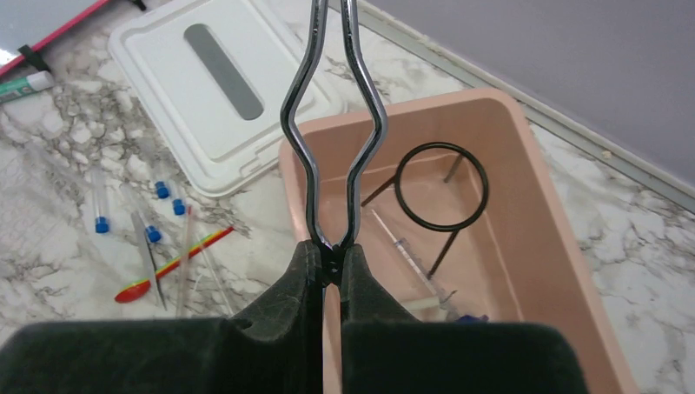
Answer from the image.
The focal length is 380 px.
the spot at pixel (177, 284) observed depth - 41.9 centimetres.
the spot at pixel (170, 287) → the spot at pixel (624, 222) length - 53.8 centimetres.
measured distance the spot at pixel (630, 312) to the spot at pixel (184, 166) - 54.1 centimetres.
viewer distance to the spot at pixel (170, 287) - 41.8 centimetres.
